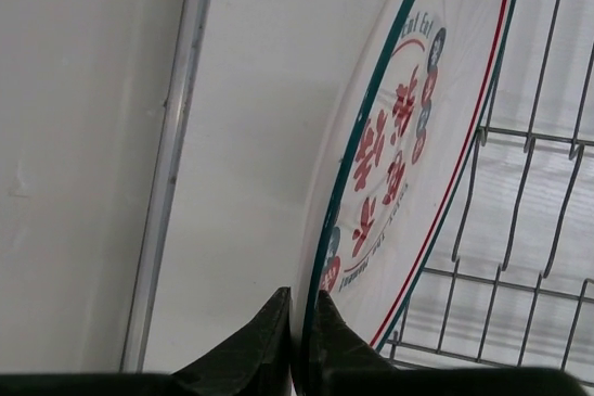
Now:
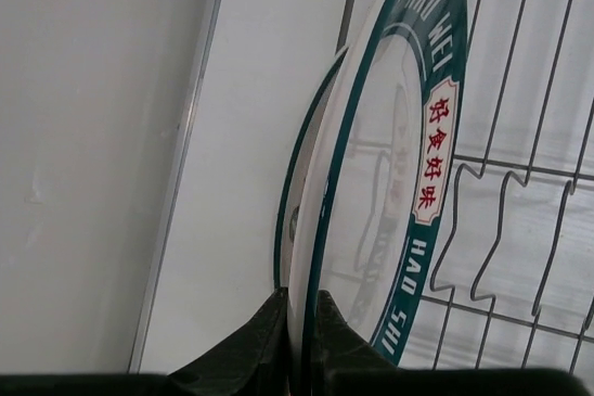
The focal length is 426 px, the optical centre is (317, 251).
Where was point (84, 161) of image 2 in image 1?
[71, 143]
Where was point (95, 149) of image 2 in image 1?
[83, 128]
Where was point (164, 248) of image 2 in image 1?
[163, 242]
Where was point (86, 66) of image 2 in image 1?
[71, 27]
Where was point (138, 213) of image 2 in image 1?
[127, 202]
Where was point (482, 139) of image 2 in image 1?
[517, 111]
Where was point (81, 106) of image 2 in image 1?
[68, 77]
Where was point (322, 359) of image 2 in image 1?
on the gripper
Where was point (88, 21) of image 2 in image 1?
out of view
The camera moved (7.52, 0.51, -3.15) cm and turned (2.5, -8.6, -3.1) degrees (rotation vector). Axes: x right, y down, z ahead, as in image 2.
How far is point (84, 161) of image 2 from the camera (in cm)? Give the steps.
In image 1: (71, 143)
Lens distortion: small
With the camera's turn undone = (71, 143) rotated by (-2.5, 8.6, 3.1) degrees = (157, 159)
Parallax in x = 157 - 84 = 73 px
Pixels from centre = 157 - 317 = -160 px
Depth = (focal length * move right - pixels from centre * move ahead) / parallax = (426 * 7.52 - (-160) * (-3.15)) / 73 = (3203.52 - 504) / 73 = 2699.52 / 73 = 37.0 cm
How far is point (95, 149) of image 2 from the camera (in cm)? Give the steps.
In image 1: (83, 128)
Lens distortion: small
With the camera's turn undone = (83, 128) rotated by (-2.5, 8.6, 3.1) degrees = (168, 145)
Parallax in x = 168 - 95 = 73 px
Pixels from centre = 168 - 317 = -149 px
Depth = (focal length * move right - pixels from centre * move ahead) / parallax = (426 * 7.52 - (-149) * (-3.15)) / 73 = (3203.52 - 469.35) / 73 = 2734.17 / 73 = 37.5 cm
